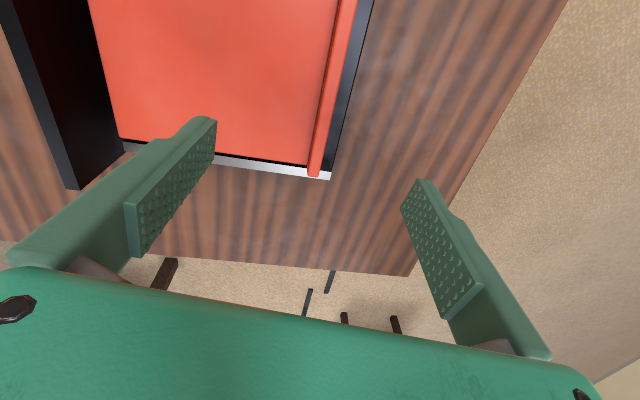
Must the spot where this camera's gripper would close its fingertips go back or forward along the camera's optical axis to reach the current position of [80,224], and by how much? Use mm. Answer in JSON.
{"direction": "back", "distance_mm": 82}

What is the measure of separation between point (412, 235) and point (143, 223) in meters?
0.113

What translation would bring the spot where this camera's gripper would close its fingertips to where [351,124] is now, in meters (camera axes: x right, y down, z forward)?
(0.035, -0.064, 0.149)

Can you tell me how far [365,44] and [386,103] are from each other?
0.196ft

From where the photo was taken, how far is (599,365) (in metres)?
2.607

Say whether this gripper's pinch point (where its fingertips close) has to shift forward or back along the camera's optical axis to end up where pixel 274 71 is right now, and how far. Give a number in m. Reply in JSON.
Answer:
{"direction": "forward", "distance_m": 0.048}

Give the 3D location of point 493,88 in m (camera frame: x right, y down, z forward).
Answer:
(0.177, -0.113, 0.280)

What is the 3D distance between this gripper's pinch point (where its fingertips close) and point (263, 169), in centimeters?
14.7

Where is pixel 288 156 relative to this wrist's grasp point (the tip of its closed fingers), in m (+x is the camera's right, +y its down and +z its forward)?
(-0.025, -0.020, 0.087)

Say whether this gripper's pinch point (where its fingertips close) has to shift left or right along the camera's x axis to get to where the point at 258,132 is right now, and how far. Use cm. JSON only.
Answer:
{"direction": "left", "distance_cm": 4.7}

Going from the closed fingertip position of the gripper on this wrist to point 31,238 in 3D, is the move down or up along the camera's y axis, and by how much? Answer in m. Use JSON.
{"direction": "down", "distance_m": 0.025}

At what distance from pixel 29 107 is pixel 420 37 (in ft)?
1.240

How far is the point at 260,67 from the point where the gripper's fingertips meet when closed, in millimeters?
97

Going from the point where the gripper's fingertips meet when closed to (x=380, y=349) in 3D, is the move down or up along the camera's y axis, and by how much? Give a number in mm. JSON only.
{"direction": "down", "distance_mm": 42}

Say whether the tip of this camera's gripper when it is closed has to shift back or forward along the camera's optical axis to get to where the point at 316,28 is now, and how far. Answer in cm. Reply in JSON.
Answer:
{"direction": "forward", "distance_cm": 3.4}

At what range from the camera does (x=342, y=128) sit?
11.24 inches

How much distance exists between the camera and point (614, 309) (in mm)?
2033

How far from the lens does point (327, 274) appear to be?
5.347 feet

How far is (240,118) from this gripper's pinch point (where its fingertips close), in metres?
0.100

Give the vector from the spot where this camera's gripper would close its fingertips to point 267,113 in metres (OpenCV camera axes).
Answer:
(-0.039, -0.049, 0.065)
